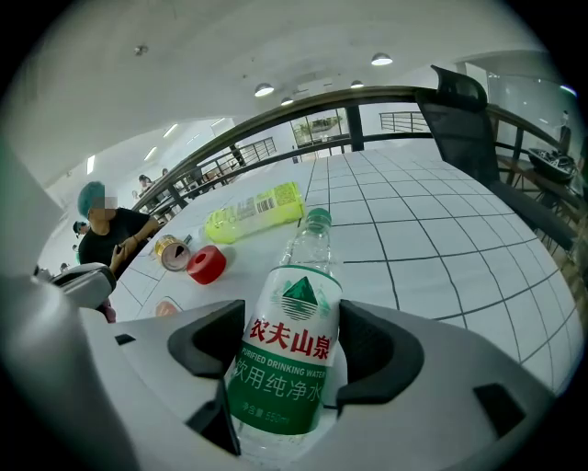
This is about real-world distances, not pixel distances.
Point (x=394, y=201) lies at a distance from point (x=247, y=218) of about 25.9 cm.
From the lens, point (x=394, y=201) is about 21.4 cm away.
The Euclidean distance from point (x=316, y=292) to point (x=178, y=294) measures 24.6 cm.
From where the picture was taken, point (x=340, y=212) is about 23.1 cm away.
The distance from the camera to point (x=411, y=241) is 14.6 cm.
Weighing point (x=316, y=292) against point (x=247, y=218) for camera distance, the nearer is point (x=316, y=292).
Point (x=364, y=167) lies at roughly 36.2 cm from the camera.
